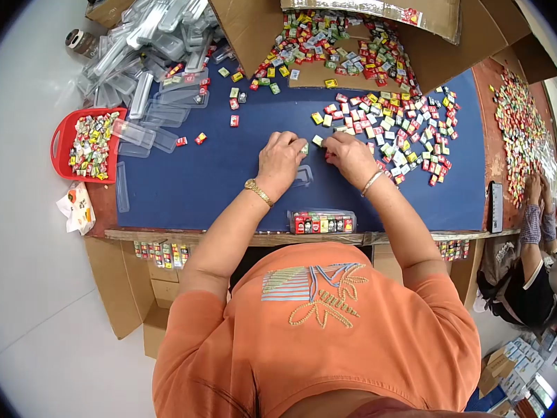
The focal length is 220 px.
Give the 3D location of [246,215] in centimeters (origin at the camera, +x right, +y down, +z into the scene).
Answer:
(-5.6, 1.1, 36.8)

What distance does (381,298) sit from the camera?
0.735 ft

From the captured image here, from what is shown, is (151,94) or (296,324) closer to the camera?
(296,324)

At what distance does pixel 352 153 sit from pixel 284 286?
0.25 m

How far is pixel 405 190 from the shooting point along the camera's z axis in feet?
1.48

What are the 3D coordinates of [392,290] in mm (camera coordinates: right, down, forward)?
(145, 103, 229)

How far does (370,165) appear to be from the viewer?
0.36 m

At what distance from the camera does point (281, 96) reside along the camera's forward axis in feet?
1.44

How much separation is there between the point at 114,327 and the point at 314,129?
3.100 feet

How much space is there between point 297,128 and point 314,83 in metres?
0.12

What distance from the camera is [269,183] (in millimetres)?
384

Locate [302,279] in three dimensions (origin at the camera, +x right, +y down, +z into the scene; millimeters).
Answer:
(31, 92, 268)

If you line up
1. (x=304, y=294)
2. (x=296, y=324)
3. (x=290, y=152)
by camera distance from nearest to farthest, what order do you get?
(x=296, y=324) → (x=304, y=294) → (x=290, y=152)

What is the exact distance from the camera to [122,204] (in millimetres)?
477

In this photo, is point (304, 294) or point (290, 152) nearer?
point (304, 294)

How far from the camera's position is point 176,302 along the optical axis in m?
0.26

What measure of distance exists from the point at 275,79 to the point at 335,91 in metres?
0.14

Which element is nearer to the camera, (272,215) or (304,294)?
(304,294)

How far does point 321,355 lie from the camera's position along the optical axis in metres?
0.17

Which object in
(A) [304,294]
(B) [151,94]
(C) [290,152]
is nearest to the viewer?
(A) [304,294]

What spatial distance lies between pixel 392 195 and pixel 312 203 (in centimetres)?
17.4

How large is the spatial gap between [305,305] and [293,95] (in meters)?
0.42

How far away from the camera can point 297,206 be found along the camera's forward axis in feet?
1.52
